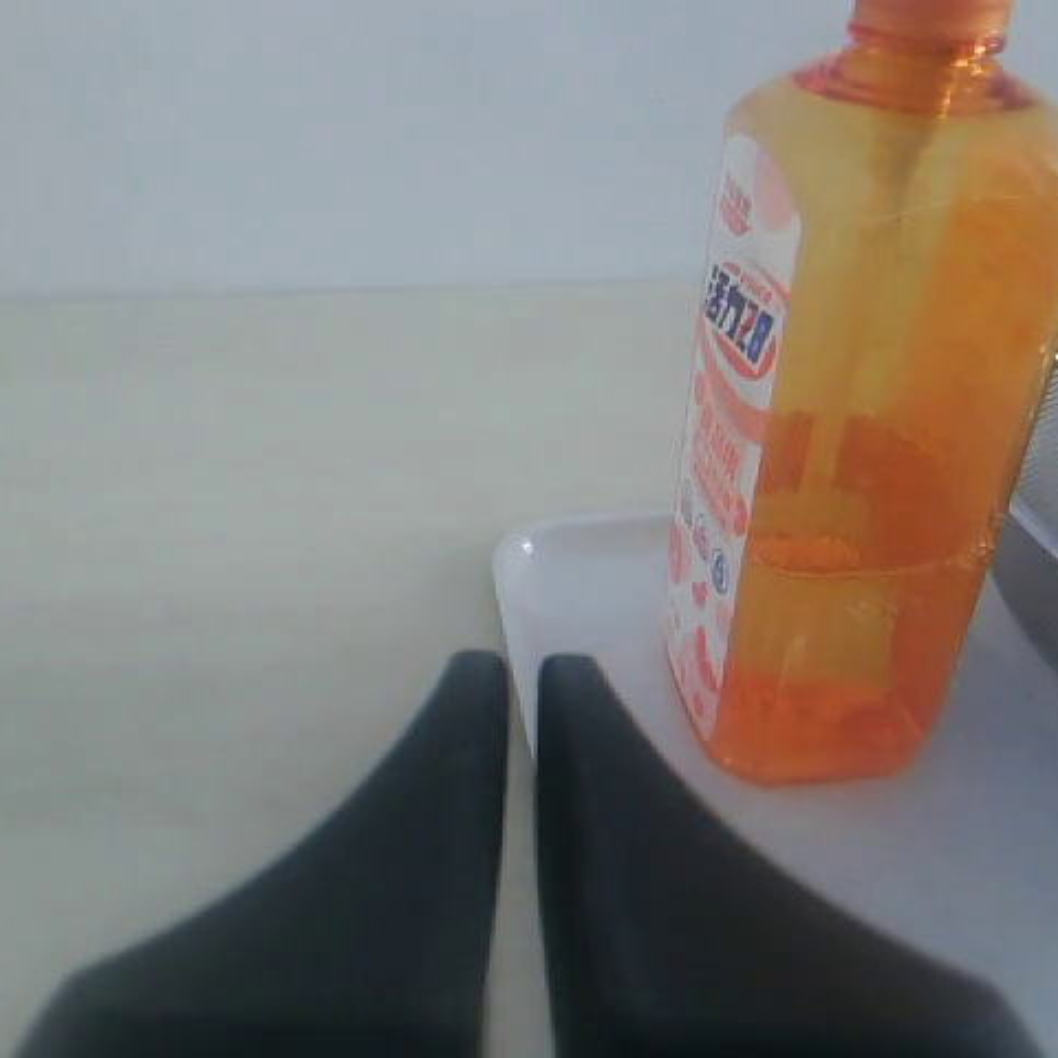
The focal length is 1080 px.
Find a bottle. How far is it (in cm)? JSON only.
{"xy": [904, 221], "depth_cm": 25.0}
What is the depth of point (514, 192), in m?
0.661
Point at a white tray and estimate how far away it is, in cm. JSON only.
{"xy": [1037, 858], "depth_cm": 33.3}
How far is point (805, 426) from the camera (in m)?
0.278
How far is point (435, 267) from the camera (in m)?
0.685
